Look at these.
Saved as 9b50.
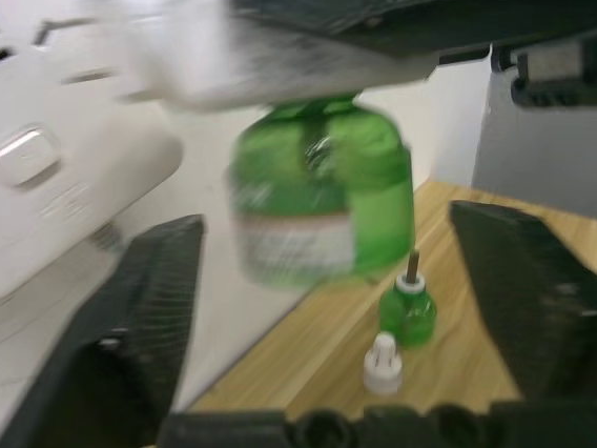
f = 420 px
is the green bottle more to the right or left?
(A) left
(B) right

B

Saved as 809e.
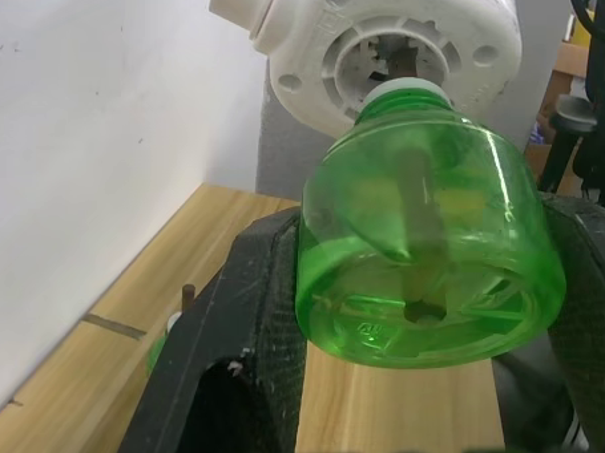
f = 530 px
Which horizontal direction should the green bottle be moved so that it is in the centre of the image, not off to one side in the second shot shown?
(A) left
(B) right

A

